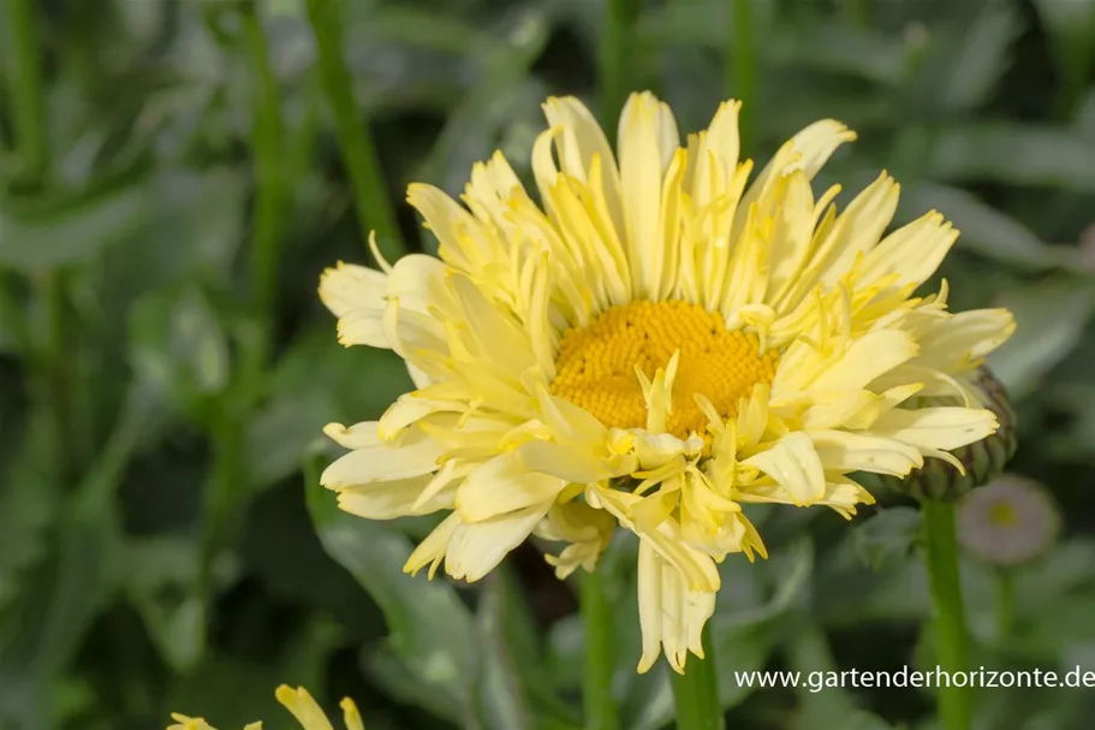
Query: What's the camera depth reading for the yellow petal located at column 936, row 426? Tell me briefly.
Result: 24.1 centimeters, roughly.
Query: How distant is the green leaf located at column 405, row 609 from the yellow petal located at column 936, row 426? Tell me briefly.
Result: About 10.3 centimeters, straight-line.
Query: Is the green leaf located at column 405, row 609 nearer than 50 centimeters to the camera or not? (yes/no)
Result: yes
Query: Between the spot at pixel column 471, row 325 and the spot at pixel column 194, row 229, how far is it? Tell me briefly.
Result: Looks like 19.7 centimeters.
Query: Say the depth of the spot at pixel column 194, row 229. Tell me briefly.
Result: Its depth is about 43.3 centimeters.
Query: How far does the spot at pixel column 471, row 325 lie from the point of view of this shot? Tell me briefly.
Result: 25.0 centimeters, roughly.
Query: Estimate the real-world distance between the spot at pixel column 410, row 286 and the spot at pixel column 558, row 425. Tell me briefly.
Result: 3.2 centimeters or so.
